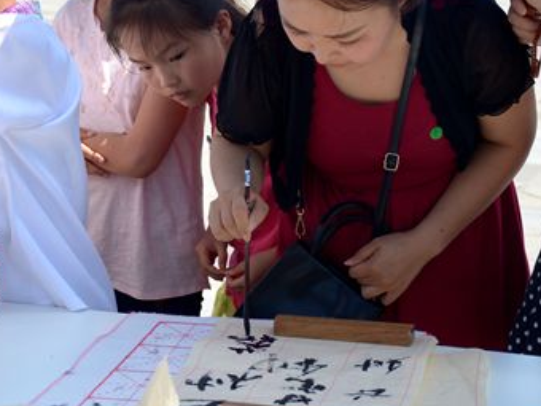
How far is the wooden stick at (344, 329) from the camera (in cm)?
166.8
